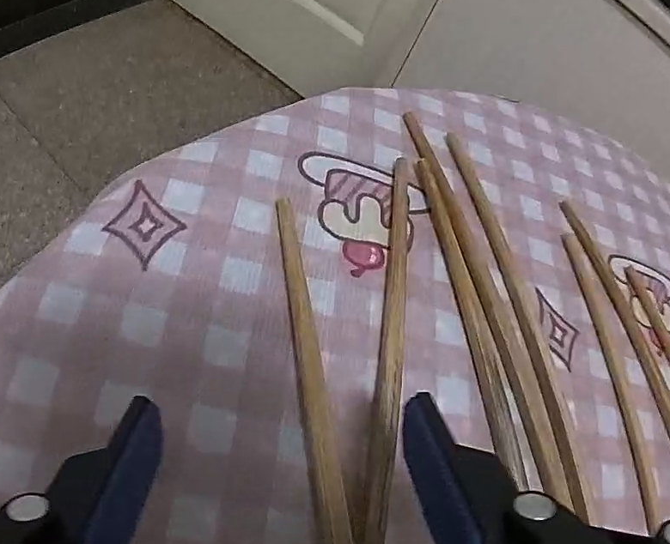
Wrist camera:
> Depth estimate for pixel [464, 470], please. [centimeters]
Close to 8.9 centimeters.
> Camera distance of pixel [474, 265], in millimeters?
Close to 193 millimeters.
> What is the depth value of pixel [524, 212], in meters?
Pixel [524, 212] sits about 0.224 meters away.
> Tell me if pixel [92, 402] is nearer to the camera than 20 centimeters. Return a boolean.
true
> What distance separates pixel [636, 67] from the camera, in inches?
Maybe 15.4 inches.
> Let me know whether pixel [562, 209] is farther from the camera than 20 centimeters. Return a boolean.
true
